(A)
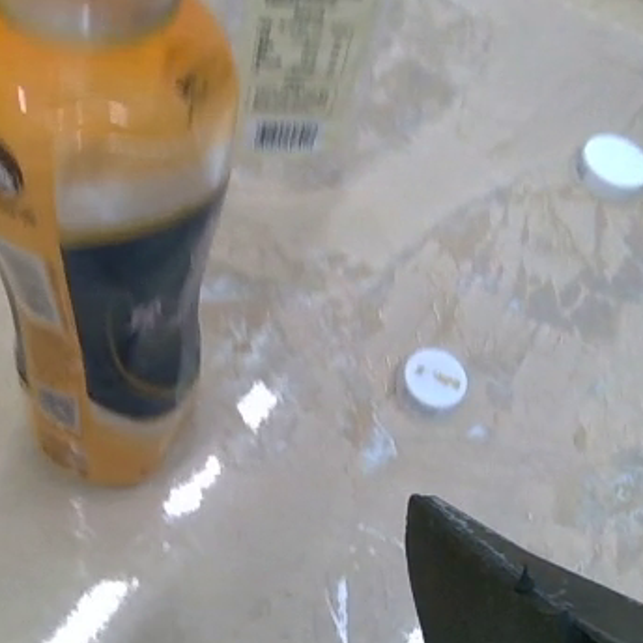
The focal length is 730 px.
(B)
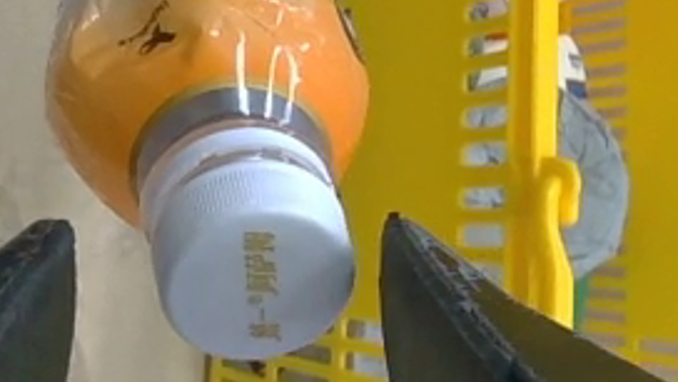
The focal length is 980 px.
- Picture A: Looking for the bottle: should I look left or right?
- left
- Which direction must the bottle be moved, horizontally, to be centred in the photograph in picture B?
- right
